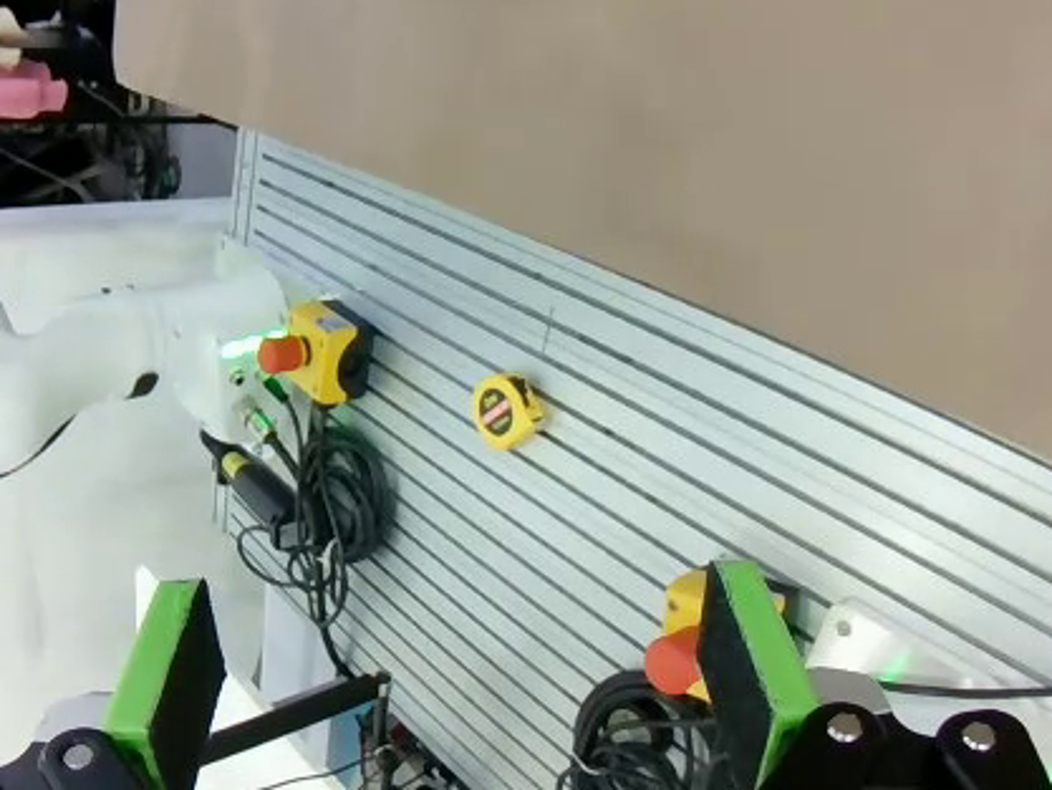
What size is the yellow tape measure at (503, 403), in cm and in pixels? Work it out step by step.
True size ≈ 5.8 cm
Opposite edges: (490, 377), (521, 440)
Apparent size = √((521 - 490)² + (440 - 377)²) = 70 px
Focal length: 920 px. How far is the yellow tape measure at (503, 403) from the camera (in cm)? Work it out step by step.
Depth = focal length × true size / apparent size = 920 × 5.8 / 70 = 76.2 cm
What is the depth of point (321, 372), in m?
0.871
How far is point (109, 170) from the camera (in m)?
3.444
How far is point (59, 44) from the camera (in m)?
1.833
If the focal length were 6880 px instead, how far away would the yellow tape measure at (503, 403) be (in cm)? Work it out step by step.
Depth = focal length × true size / apparent size = 6880 × 5.8 / 70 = 570.1 cm
